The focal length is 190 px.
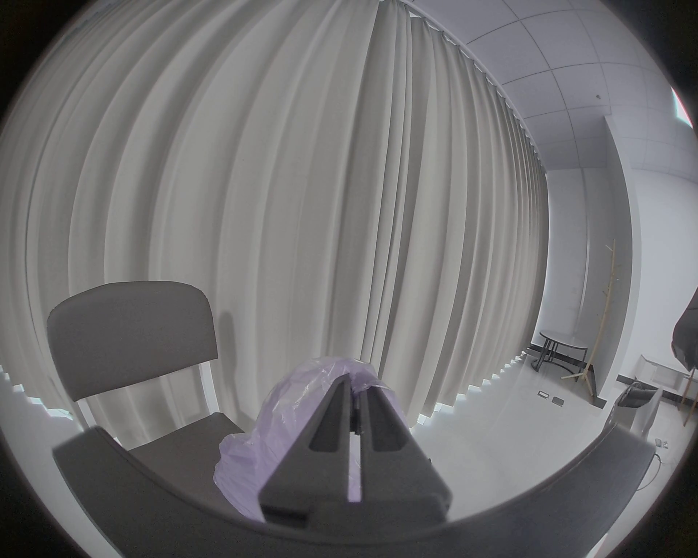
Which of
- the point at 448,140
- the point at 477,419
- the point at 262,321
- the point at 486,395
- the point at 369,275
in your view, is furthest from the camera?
the point at 486,395

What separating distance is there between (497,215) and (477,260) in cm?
38.9

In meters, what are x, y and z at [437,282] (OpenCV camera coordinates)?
(0.415, 0.010, 0.820)

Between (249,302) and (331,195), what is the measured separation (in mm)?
376

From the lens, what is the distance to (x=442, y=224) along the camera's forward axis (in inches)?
31.00

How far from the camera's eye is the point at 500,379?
1.389m

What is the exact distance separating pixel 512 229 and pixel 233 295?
1.762 metres

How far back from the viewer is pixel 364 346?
0.640 m

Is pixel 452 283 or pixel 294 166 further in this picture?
pixel 452 283

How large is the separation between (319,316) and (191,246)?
41.8cm

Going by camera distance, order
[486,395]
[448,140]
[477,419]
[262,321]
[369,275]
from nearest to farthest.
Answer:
[262,321], [369,275], [448,140], [477,419], [486,395]

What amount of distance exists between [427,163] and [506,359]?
2016 millimetres

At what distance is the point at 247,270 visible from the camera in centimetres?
45.8

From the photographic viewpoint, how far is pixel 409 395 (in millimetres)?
869

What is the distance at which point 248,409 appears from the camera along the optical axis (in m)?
0.510

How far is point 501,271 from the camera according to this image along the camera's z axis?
3.743ft

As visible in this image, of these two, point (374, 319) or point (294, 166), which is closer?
point (294, 166)

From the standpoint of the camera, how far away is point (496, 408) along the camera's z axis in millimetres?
1003

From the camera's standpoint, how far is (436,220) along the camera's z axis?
0.765 meters

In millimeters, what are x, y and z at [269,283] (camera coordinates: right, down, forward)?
(-222, 10, 512)

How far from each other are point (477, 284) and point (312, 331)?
0.984 m

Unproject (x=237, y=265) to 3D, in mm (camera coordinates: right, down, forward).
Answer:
(-304, -40, 475)

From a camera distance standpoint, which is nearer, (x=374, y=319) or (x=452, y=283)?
(x=374, y=319)
